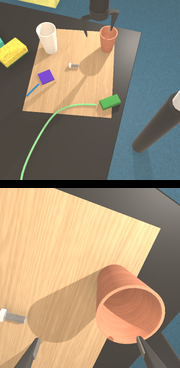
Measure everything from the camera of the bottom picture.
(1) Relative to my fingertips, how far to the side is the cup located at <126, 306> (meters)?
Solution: 0.051 to the right
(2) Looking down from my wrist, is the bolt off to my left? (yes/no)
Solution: Yes.
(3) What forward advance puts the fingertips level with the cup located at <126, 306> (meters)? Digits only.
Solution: 0.073
